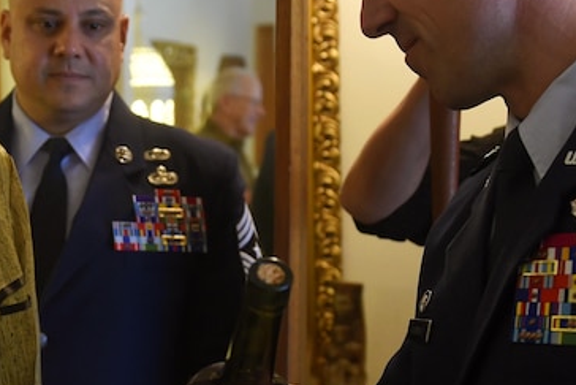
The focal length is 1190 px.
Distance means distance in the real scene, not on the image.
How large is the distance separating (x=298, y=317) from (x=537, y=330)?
1248 millimetres

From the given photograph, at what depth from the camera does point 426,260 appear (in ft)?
4.70

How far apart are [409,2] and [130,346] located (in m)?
1.17

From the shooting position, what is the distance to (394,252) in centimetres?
295

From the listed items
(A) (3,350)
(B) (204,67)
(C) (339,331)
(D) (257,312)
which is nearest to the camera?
(D) (257,312)

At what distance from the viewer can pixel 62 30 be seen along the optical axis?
2.44 m

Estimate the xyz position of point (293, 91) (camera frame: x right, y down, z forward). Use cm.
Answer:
(1, -19, 221)

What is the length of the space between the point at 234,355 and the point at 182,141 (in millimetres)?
1405

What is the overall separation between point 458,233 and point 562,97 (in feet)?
0.83

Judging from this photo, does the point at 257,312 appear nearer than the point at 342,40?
Yes

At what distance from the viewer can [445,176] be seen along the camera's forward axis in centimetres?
204

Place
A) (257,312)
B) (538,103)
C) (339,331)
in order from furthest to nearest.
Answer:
(339,331) > (538,103) > (257,312)

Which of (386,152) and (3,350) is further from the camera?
(386,152)

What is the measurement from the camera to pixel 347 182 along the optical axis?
2.20 metres

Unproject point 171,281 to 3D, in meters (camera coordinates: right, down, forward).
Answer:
(-0.22, 0.17, 2.27)

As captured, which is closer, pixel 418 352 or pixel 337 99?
pixel 418 352

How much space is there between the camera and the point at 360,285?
2.96m

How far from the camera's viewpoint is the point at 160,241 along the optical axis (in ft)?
7.46

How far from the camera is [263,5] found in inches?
142

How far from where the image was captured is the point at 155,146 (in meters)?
2.40

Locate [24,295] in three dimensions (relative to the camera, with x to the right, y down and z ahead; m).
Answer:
(-0.35, 0.14, 1.55)

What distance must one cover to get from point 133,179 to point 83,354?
360 millimetres

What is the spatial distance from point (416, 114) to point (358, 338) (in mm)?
936
